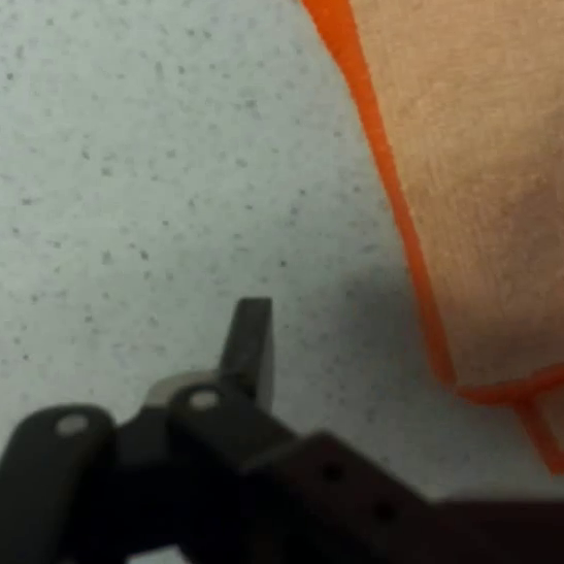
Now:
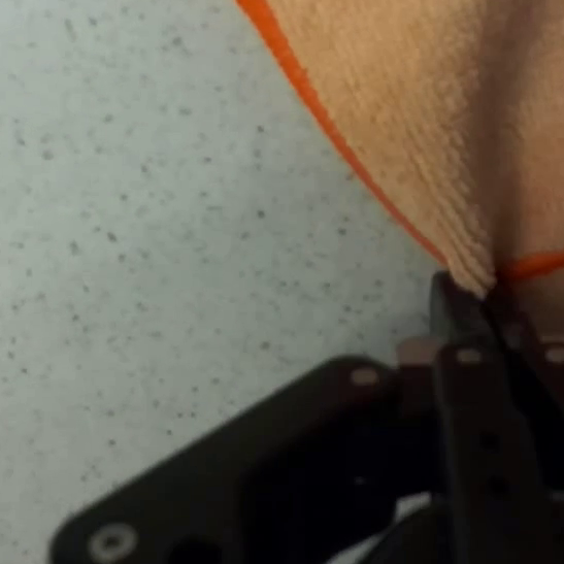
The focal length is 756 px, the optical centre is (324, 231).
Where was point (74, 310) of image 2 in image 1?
[90, 312]
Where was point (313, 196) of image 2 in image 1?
[333, 258]
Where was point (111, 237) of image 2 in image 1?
[143, 255]
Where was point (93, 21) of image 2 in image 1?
[182, 69]
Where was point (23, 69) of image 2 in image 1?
[106, 94]
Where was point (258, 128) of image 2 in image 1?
[300, 191]
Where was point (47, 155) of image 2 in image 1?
[106, 171]
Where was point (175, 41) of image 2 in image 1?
[249, 103]
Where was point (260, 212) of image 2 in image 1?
[282, 262]
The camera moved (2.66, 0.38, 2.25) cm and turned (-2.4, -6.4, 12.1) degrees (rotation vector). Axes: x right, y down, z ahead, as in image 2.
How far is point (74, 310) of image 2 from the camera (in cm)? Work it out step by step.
Same point in image 1: (90, 312)
Lens distortion: small
With the camera's turn undone = (90, 312) rotated by (2.4, 6.4, -12.1) degrees = (198, 316)
Shift in x = 198 − 74 = 124 px
Pixels from centre = 198 − 324 = -126 px
Depth = (focal length × move right − pixels from centre × move ahead) / shift = (756 × 2.66 − (-126) × 2.25) / 124 = (2010.96 − (-283.5)) / 124 = 2294.46 / 124 = 18.5 cm
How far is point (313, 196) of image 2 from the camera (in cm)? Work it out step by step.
Same point in image 1: (333, 258)
Lens distortion: small
With the camera's turn undone = (333, 258) rotated by (2.4, 6.4, -12.1) degrees = (419, 215)
Shift in x = 419 − 313 = 106 px
Pixels from centre = 419 − 324 = 95 px
Depth = (focal length × move right − pixels from centre × move ahead) / shift = (756 × 2.66 − 95 × 2.25) / 106 = (2010.96 − 213.75) / 106 = 1797.21 / 106 = 17.0 cm
